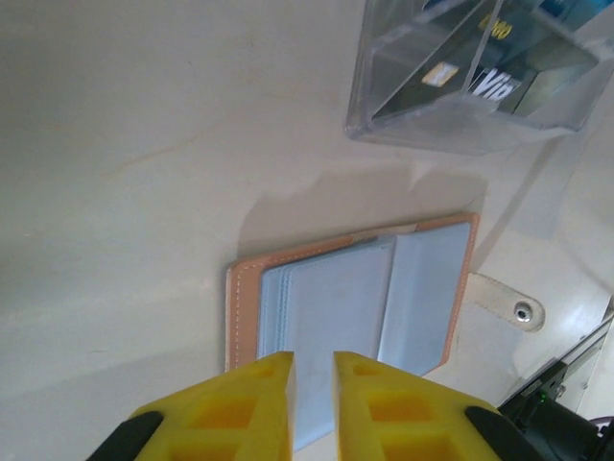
estimated 3D distance, pixel column 338, row 274 to pixel column 578, row 17 ... 132 mm.
pixel column 179, row 248 range from camera ... 119 mm.
camera depth of pixel column 338, row 274 ... 154 mm.
distance from camera to pixel column 35, row 418 ... 109 mm.
pixel column 483, row 356 range from camera ... 308 mm.
closer to viewer pixel column 578, row 17 vs pixel column 6, row 214 ... Pixel column 6, row 214.
